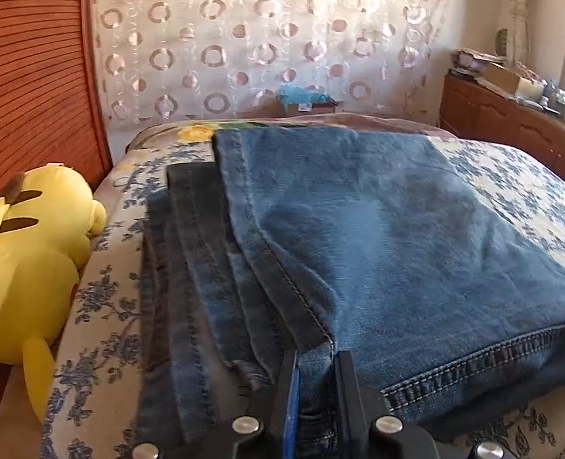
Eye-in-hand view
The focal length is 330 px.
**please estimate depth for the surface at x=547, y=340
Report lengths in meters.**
It's 0.121 meters away.

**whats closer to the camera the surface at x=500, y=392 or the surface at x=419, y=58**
The surface at x=500, y=392 is in front.

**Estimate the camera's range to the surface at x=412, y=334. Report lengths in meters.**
0.137 meters, roughly.

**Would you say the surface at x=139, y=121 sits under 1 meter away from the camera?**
No

